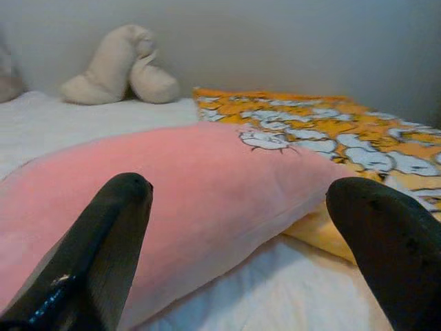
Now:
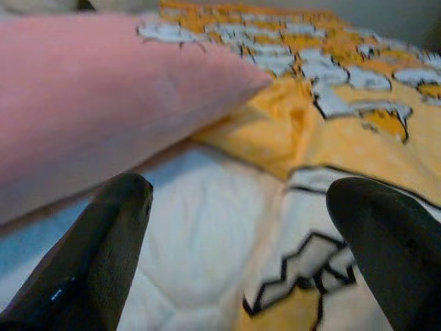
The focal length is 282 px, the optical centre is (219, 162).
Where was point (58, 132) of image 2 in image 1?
[200, 237]
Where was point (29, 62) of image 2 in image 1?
[170, 173]
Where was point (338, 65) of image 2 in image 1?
[378, 150]
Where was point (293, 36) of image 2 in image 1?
[325, 122]
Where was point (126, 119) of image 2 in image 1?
[247, 221]
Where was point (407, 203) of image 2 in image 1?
on the gripper
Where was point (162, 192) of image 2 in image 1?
[265, 289]
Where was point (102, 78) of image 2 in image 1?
[229, 185]
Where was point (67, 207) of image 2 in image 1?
[181, 307]
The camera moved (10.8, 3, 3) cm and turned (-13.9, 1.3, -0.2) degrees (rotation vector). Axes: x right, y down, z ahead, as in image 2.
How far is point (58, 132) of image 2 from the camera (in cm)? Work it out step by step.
Same point in image 1: (200, 237)
Lens distortion: small
Without the rotation = (200, 237) rotated by (13.9, -1.3, 0.2) degrees = (194, 167)
Shift in x = 194 − 58 = 136 px
Pixels from centre = 194 − 219 = -25 px
Depth = (focal length × move right − pixels from centre × move ahead) ÷ shift = (282 × 10.8 − (-25) × 3) ÷ 136 = (3045.6 − (-75)) ÷ 136 = 3120.6 ÷ 136 = 22.9 cm
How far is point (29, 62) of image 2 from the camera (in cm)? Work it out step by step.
Same point in image 1: (170, 173)
Lens distortion: small
Without the rotation = (170, 173) rotated by (13.9, -1.3, 0.2) degrees = (162, 103)
Shift in x = 162 − 29 = 133 px
Pixels from centre = 162 − 219 = -57 px
Depth = (focal length × move right − pixels from centre × move ahead) ÷ shift = (282 × 10.8 − (-57) × 3) ÷ 133 = (3045.6 − (-171)) ÷ 133 = 3216.6 ÷ 133 = 24.2 cm
